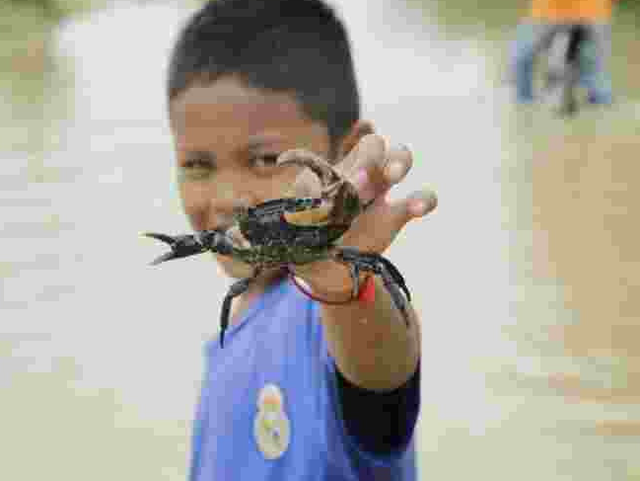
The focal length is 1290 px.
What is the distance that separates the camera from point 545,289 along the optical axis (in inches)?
190

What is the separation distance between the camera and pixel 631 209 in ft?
20.1

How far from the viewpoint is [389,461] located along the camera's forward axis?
1.55 meters

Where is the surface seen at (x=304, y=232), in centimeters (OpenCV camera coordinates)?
(-2, -1, 127)

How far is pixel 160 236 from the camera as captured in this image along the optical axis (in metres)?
1.57

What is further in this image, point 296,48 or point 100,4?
point 100,4

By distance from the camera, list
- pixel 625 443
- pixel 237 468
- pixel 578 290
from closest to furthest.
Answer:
pixel 237 468
pixel 625 443
pixel 578 290

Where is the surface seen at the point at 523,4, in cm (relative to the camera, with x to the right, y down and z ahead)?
(314, -364, 1999)

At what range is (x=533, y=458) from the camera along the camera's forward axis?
11.2 ft

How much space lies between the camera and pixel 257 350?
1695 millimetres

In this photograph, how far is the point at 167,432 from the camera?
3.61m

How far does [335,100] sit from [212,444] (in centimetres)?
52

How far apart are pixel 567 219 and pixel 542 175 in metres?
1.09

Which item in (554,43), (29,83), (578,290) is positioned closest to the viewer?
(578,290)

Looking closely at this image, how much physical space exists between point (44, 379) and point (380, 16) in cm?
1426

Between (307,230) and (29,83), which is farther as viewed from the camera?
(29,83)

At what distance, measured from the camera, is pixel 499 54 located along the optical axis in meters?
13.4

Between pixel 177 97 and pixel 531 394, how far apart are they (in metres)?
2.21

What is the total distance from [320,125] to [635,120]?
7459mm

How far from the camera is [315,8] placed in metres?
2.00

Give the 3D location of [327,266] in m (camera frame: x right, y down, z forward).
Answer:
(0.01, 0.03, 1.32)

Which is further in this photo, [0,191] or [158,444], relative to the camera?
[0,191]

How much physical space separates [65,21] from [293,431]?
17.3 meters
